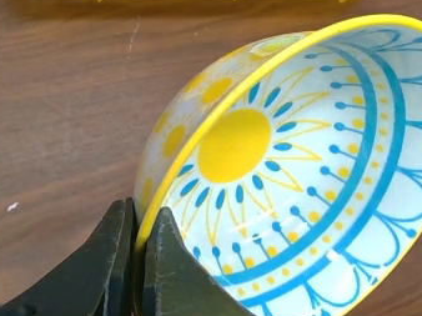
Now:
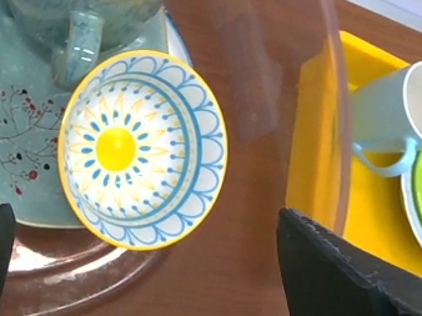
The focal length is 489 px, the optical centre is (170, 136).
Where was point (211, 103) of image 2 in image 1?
out of view
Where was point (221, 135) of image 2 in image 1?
out of view
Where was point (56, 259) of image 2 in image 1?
out of view
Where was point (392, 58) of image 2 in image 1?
out of view
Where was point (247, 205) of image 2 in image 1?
out of view
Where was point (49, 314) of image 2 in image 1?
out of view
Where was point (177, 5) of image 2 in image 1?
out of view
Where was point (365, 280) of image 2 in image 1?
on the gripper
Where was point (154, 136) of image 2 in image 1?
out of view
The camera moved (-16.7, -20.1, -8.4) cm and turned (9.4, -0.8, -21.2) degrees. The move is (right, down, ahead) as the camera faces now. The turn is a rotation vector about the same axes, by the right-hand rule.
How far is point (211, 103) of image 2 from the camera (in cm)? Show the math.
Same point in image 1: out of view, so can't triangulate
Depth by eye ≈ 32.8 cm
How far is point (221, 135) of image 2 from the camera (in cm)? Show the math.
Same point in image 1: out of view, so can't triangulate
Depth by eye ≈ 33.2 cm
